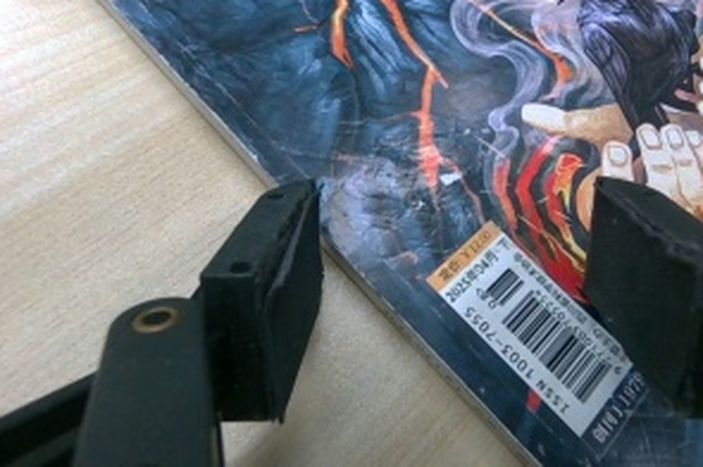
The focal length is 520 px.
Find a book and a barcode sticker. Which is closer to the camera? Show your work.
Book: pixel (444, 53), depth ≈ 12.1 cm
Barcode sticker: pixel (563, 353), depth ≈ 8.9 cm
Compare the depths: 8.9 < 12.1
Answer: barcode sticker
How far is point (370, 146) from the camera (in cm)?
10.1
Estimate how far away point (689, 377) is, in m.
0.069
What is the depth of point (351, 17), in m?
0.122
